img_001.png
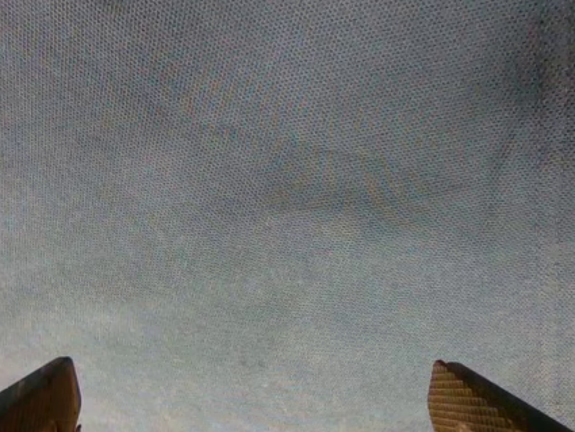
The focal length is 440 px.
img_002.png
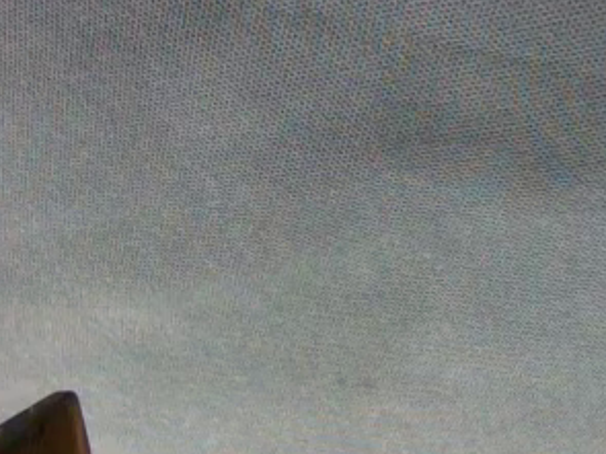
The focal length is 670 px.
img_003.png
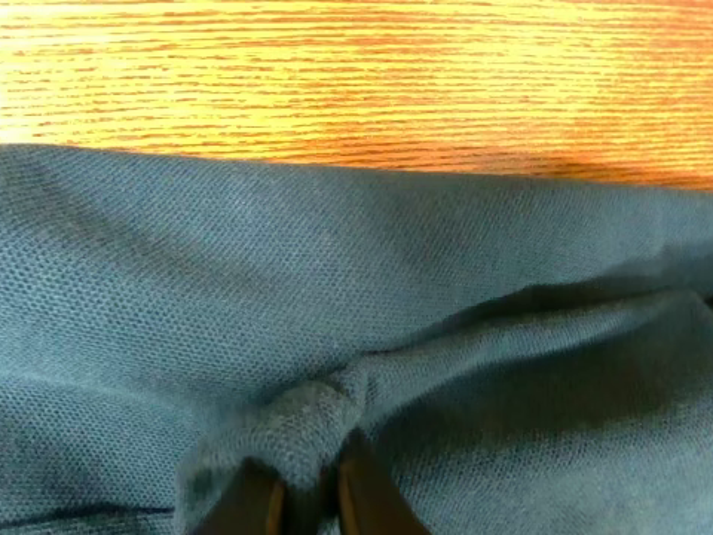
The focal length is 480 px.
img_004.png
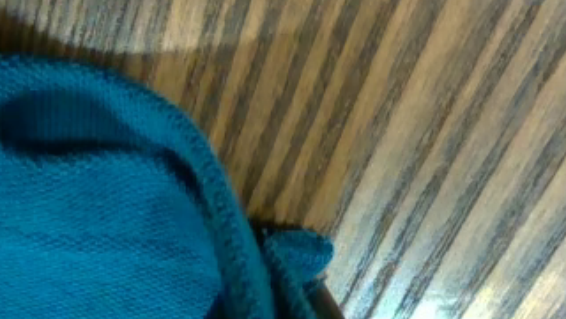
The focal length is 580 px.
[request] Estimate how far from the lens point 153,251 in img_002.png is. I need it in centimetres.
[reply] Approximately 17.3 cm
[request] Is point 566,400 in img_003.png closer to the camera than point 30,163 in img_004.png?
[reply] No
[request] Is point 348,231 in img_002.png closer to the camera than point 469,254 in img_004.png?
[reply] No
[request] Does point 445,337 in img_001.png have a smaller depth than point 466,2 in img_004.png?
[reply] No
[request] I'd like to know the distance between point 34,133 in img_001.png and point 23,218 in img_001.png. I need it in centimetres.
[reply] Approximately 3.5 cm
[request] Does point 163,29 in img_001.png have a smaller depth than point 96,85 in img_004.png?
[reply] No
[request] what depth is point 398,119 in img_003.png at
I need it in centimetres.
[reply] Approximately 13.1 cm
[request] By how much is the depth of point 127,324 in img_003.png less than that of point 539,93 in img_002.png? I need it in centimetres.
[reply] 3.7 cm
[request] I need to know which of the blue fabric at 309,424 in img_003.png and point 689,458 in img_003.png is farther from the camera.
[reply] Point 689,458 in img_003.png
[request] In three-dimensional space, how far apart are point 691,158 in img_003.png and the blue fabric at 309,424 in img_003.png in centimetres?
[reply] Approximately 16.1 cm
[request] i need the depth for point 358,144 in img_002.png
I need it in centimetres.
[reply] Approximately 14.4 cm
